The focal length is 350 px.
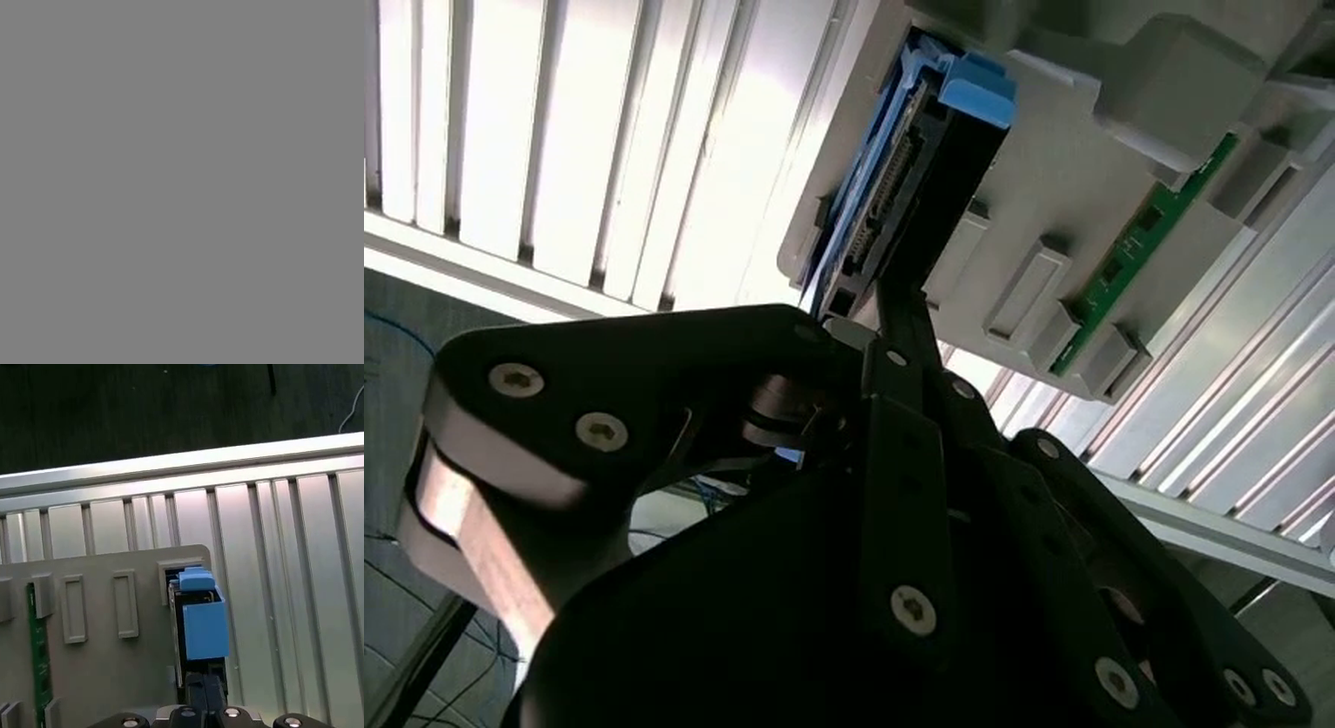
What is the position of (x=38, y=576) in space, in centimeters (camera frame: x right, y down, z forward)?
(-12.1, 2.6, 28.9)

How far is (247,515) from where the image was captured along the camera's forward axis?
0.328 metres

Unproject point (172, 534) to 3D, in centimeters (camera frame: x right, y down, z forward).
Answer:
(-0.9, -1.1, 32.6)

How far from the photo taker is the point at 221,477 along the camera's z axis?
32.8 centimetres

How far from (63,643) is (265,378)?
1178 mm

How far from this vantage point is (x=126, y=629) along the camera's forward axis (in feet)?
0.996

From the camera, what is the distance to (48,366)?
1.143 metres

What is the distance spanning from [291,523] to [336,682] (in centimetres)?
15.6

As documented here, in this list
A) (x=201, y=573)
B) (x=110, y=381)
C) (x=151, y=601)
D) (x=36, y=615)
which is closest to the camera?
(x=201, y=573)

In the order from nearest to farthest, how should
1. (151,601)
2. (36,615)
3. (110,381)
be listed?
(36,615) < (151,601) < (110,381)

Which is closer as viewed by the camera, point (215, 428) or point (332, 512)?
point (332, 512)

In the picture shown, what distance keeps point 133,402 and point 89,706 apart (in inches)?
41.55

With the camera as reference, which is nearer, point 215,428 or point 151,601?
point 151,601

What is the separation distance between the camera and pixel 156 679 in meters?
0.310

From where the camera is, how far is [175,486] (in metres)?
0.326

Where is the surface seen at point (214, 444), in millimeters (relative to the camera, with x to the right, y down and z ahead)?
(111, -345, 1166)

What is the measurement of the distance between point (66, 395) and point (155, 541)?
1.029 metres

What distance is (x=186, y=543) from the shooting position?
324mm

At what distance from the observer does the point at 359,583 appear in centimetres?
32.9

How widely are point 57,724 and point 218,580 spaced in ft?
0.619

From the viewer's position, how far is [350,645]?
1.071 ft

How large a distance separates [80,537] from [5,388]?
1.095 m

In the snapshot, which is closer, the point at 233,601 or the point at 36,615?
the point at 36,615
